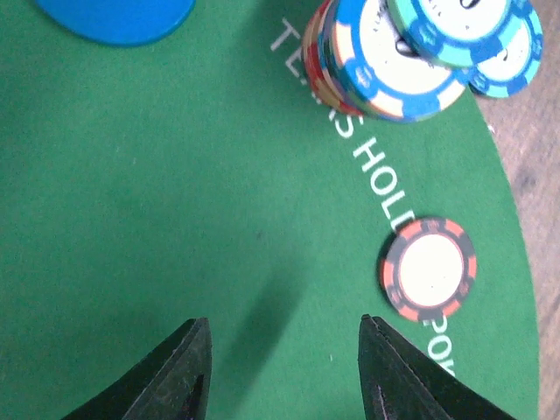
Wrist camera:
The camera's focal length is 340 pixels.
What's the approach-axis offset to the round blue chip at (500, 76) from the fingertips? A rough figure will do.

68 millimeters

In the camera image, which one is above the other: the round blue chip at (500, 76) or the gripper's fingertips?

the round blue chip at (500, 76)

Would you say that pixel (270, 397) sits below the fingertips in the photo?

yes

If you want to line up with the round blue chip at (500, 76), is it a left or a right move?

right

